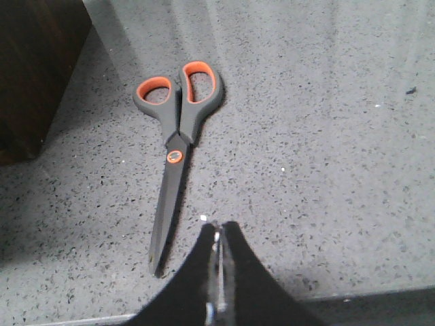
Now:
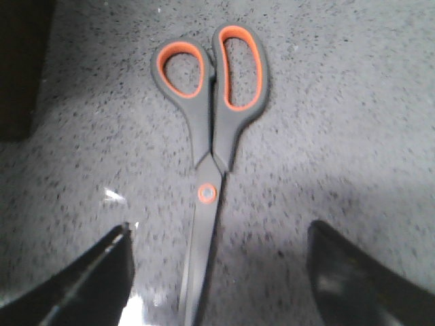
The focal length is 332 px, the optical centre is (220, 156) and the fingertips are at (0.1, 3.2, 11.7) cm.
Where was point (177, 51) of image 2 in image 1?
[152, 85]
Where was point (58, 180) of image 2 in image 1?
[55, 179]
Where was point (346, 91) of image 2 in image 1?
[285, 82]
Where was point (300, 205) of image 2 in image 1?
[257, 155]
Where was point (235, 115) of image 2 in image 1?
[196, 106]
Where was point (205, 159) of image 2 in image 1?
[173, 137]
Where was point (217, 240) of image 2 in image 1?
[186, 192]
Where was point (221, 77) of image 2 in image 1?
[184, 89]
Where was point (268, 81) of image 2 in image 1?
[223, 88]
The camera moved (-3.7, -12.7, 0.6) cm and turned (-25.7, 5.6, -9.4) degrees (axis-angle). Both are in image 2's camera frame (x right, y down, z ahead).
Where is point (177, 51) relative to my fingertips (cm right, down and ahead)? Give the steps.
Match in image 1: (152, 85)
Lens distortion: small
Corrected for the turn = (152, 85) rotated by (25.7, -5.6, 9.4) degrees = (126, -124)
Shift in y = -124 - 51 = -175 px
Pixels from centre = -124 - 156 = -280 px
Depth = (focal length * move down - pixels from centre * move ahead) / shift = (332 * (-12.7) - (-280) * 0.6) / (-175) = (-4216.4 - (-168)) / (-175) = -4048.4 / (-175) = 23.1 cm
Right of the camera = (x - centre x) * depth / focal length = (177 - 220) * 23.1 / 332 = -3.0 cm
Down from the camera = (y - centre y) * depth / focal length = (51 - 156) * 23.1 / 332 = -7.3 cm
Offset = (right, down, depth) - fingertips = (-3.0, -7.3, 23.1) - (0.1, 3.2, 11.7) = (-3.1, -10.5, 11.4) cm
If I closed now, would that point be between the fingertips? no
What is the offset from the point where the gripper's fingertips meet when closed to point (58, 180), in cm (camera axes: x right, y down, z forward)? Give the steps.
Match in image 1: (55, 179)
Lens distortion: small
Corrected for the turn = (55, 179) rotated by (25.7, -5.6, 9.4) degrees = (5, -16)
Shift in y = -16 - 180 = -196 px
Pixels from centre = -16 - 156 = -172 px
Depth = (focal length * move down - pixels from centre * move ahead) / shift = (332 * (-12.7) - (-172) * 0.6) / (-196) = (-4216.4 - (-103.2)) / (-196) = -4113.2 / (-196) = 21.0 cm
Right of the camera = (x - centre x) * depth / focal length = (58 - 220) * 21.0 / 332 = -10.2 cm
Down from the camera = (y - centre y) * depth / focal length = (180 - 156) * 21.0 / 332 = 1.5 cm
Offset = (right, down, depth) - fingertips = (-10.2, 1.5, 21.0) - (0.1, 3.2, 11.7) = (-10.3, -1.7, 9.3) cm
If I closed now, would that point be between the fingertips? no
